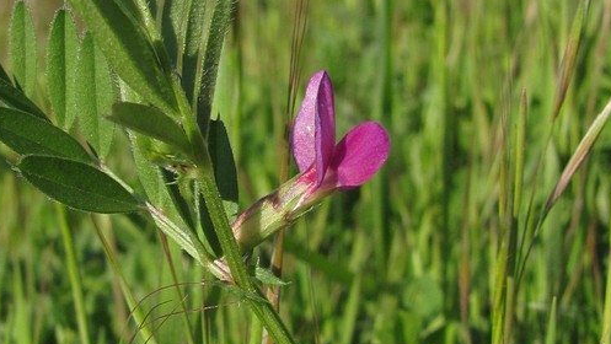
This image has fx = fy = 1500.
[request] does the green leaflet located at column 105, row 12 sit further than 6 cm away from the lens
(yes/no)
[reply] yes
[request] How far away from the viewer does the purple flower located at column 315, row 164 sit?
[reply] 16.1 cm
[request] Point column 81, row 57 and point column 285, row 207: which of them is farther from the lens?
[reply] point column 81, row 57
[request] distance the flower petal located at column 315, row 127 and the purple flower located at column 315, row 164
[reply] 0.5 cm
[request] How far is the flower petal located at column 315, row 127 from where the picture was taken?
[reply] 15.8 cm
